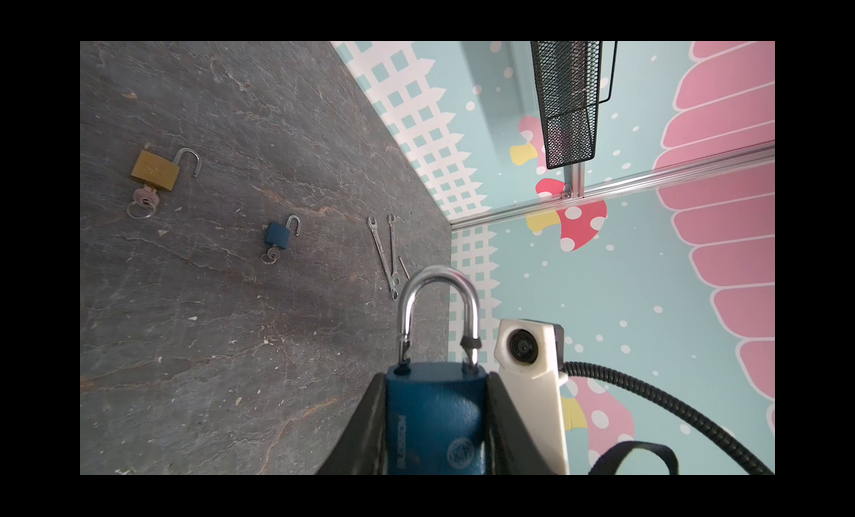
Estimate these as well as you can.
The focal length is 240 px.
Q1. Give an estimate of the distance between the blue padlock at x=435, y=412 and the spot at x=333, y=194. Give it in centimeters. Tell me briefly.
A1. The distance is about 38.7 centimeters.

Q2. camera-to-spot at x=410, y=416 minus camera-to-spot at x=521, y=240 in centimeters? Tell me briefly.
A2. Approximately -74.5 centimeters.

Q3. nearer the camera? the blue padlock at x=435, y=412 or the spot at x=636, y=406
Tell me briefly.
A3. Going with the blue padlock at x=435, y=412.

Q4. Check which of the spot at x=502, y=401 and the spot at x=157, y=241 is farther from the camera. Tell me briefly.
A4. The spot at x=157, y=241 is further.

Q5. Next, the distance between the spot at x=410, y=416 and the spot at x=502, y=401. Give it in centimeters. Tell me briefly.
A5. Just about 3.1 centimeters.

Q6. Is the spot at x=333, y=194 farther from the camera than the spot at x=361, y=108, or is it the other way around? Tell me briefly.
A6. Farther: the spot at x=361, y=108

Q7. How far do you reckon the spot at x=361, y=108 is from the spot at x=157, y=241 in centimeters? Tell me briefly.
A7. My estimate is 41.5 centimeters.

